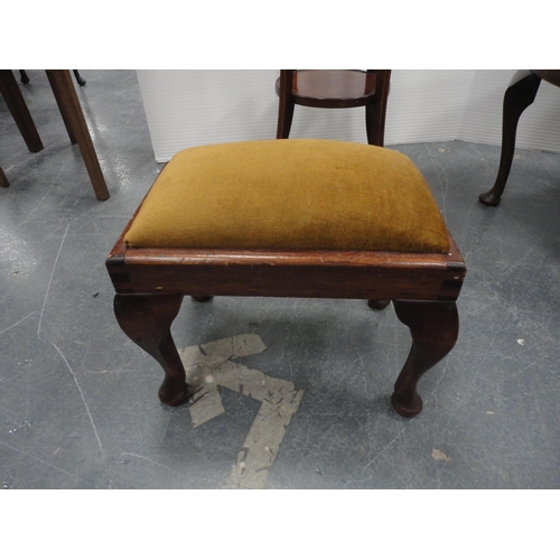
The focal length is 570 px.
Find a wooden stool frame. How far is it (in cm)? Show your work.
Location: (288, 278)
Opposite edges: (113, 285), (453, 301)
Apparent size = √((453 - 113)² + (301 - 285)²) = 340 px
Real size ≈ 47.1 cm
Depth = focal length · real size / apparent size = 570 · 47.1 / 340 = 79.0 cm
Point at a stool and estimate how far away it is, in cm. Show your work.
Location: (288, 243)
Opposite edges: (120, 240), (459, 253)
Apparent size = √((459 - 120)² + (253 - 240)²) = 339 px
Real size ≈ 46.5 cm
Depth = focal length · real size / apparent size = 570 · 46.5 / 339 = 78.2 cm
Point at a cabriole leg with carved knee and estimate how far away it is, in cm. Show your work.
Location: (156, 337)
Opposite edges: (138, 296), (183, 402)
Apparent size = √((183 - 138)² + (402 - 296)²) = 115 px
Real size ≈ 17.2 cm
Depth = focal length · real size / apparent size = 570 · 17.2 / 115 = 85.3 cm
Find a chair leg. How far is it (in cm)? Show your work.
Location: (510, 129)
Opposite edges: (491, 205), (526, 71)
Apparent size = √((526 - 491)² + (205 - 71)²) = 138 px
Real size ≈ 33.2 cm
Depth = focal length · real size / apparent size = 570 · 33.2 / 138 = 137.1 cm
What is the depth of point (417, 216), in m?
0.770
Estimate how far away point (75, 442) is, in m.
0.955
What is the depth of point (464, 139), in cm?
187.6
